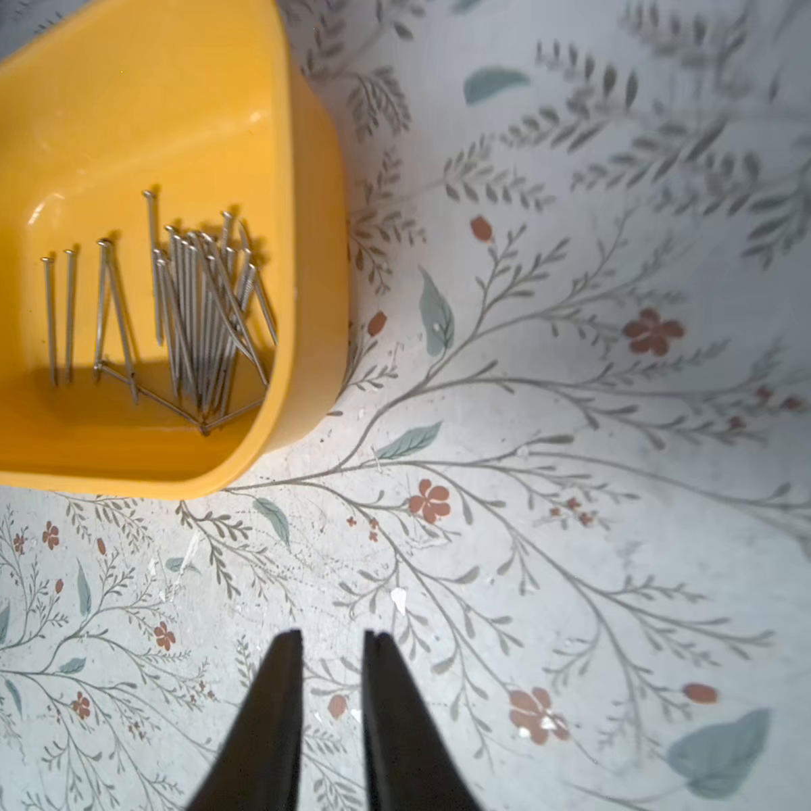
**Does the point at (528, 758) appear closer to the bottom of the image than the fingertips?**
Yes.

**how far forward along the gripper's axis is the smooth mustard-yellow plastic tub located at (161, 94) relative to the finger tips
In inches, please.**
Approx. 6.8 in.

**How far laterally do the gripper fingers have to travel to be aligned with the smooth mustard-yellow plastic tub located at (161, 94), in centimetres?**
That's 8.1 cm left.

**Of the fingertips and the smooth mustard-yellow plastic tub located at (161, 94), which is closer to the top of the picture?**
The smooth mustard-yellow plastic tub located at (161, 94) is nearer the top of the picture than the fingertips.

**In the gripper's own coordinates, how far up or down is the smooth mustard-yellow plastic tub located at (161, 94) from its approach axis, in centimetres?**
It's 11.0 cm up.

